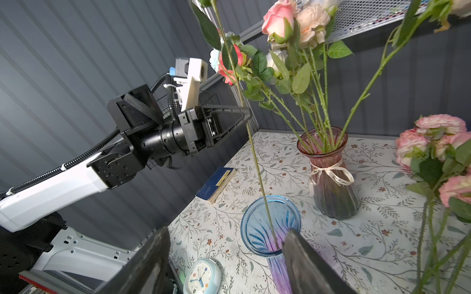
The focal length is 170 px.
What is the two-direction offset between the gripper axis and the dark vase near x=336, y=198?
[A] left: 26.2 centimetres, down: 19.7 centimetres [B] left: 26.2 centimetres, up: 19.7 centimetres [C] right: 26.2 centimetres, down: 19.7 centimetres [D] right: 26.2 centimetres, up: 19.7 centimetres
[C] right: 26.2 centimetres, down: 19.7 centimetres
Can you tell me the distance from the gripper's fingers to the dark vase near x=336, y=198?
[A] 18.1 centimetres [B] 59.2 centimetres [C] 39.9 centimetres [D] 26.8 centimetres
[C] 39.9 centimetres
